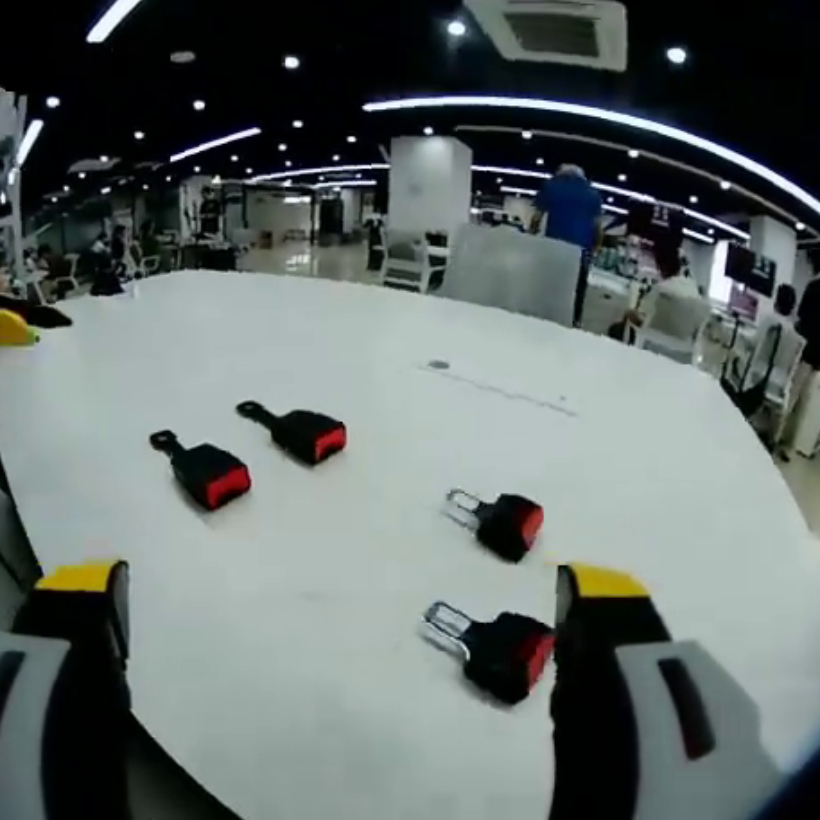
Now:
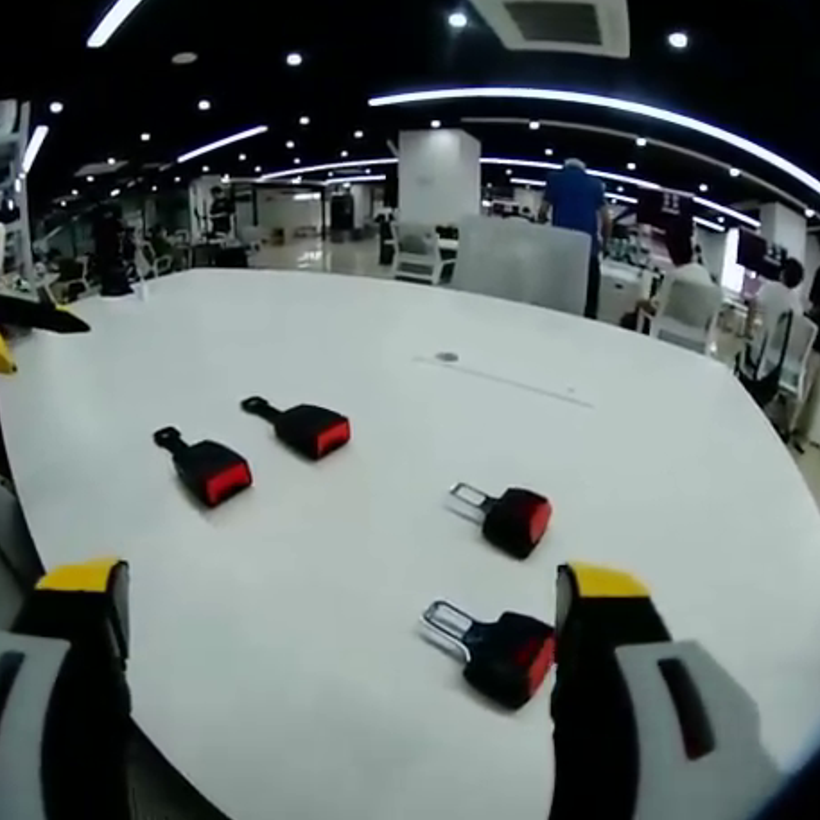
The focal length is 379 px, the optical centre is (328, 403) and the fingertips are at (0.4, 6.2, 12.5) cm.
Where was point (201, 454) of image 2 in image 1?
[200, 458]
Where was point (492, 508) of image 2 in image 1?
[486, 514]
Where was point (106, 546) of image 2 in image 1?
[105, 546]
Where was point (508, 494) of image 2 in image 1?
[501, 500]
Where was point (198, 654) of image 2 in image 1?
[194, 658]
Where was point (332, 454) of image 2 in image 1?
[330, 459]
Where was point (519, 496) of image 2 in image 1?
[512, 502]
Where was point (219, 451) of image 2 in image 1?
[218, 455]
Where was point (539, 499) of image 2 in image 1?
[531, 505]
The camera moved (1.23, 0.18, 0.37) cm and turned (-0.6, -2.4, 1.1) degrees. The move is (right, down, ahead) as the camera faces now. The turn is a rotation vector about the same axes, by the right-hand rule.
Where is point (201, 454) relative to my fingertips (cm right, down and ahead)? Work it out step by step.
In image 1: (200, 458)
Lens distortion: too large to triangulate
Estimated depth ≈ 32.9 cm
Right of the camera ≈ -11.5 cm
Down from the camera ≈ 4.7 cm
From the fingertips = (right, down, depth) − fingertips = (-11.5, 4.7, 32.9) − (0.4, 6.2, 12.5) = (-11.9, -1.5, 20.4) cm
Would the fingertips close on that exact spot? no
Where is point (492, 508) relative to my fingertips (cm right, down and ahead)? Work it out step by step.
In image 1: (486, 514)
Lens distortion: large, but it has little effect on this depth
Corrected for the turn = (486, 514) rotated by (0.6, 2.4, -1.1) degrees = (507, 508)
Disparity in x = 507 − 492 = 15 px
Pixels from centre = 507 − 328 = 179 px
Depth = (focal length × move right − pixels from centre × move ahead) / disparity = (379 × 1.23 − 179 × 0.37) / 15 = (466.17 − 66.23) / 15 = 399.94 / 15 = 26.7 cm
Right of the camera ≈ 12.8 cm
Down from the camera ≈ 8.2 cm
From the fingertips = (right, down, depth) − fingertips = (12.8, 8.2, 26.7) − (0.4, 6.2, 12.5) = (12.4, 2.0, 14.2) cm
Would the fingertips close on that exact spot? no
